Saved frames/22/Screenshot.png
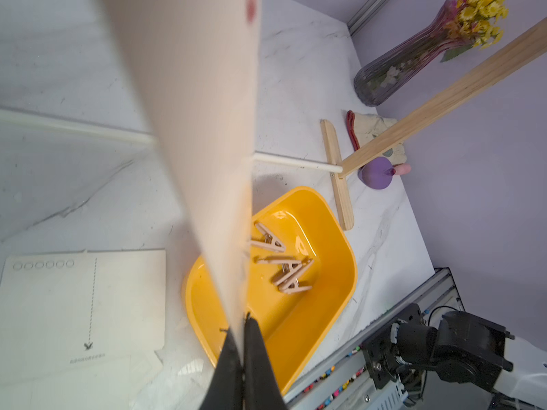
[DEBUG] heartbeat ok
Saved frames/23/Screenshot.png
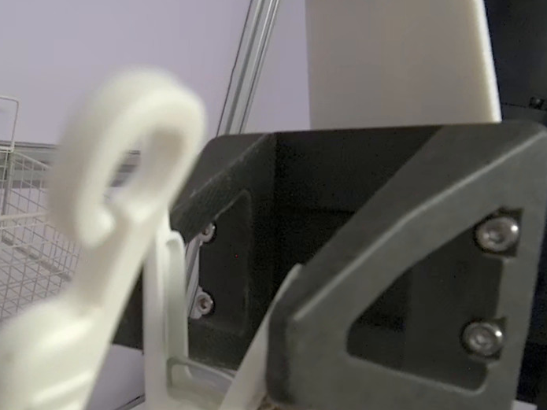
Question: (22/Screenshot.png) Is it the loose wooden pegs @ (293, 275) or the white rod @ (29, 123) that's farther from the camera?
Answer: The loose wooden pegs.

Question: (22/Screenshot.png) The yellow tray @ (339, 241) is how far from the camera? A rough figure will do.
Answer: Depth: 37 cm.

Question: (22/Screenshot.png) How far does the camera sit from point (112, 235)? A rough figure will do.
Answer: Roughly 24 cm.

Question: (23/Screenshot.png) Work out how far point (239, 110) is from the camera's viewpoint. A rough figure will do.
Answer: Depth: 84 cm.

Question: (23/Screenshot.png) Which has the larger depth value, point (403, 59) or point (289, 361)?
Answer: Point (403, 59), it's more distant.

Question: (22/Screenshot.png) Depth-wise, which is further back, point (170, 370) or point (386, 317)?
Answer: Probably point (386, 317).

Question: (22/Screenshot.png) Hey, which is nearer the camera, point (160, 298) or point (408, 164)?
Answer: Point (160, 298) is the nearer one.

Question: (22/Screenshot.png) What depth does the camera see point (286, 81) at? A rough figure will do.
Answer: Looks like 49 cm.

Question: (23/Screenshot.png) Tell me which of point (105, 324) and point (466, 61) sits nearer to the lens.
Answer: That would be point (105, 324).

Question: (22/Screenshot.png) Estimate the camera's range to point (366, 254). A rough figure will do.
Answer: Looks like 49 cm.

